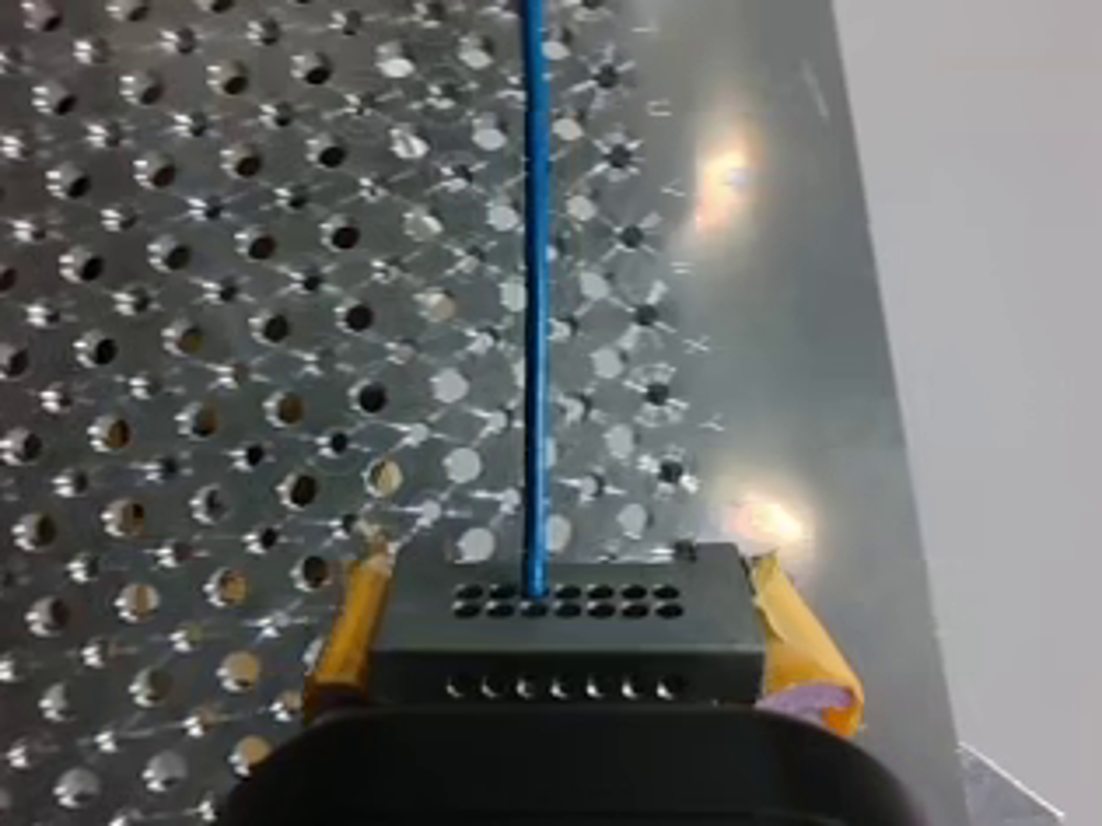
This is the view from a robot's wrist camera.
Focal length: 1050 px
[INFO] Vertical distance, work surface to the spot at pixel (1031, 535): 0.0 cm.
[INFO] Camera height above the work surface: 26.0 cm.
